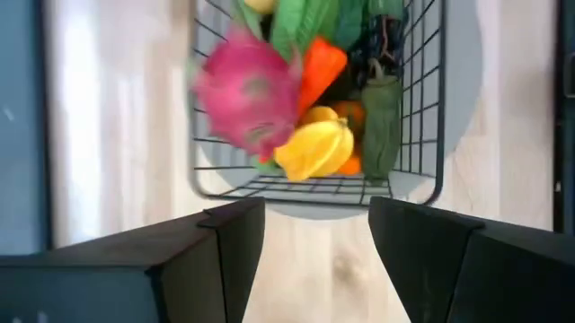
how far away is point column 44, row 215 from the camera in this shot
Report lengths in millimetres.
About 474 mm
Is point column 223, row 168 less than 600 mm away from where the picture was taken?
Yes
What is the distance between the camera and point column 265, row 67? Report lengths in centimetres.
About 23 cm
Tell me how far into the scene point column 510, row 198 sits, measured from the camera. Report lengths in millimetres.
About 321 mm
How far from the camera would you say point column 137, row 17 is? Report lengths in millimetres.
About 443 mm
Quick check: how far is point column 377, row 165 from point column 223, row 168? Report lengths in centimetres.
About 21 cm
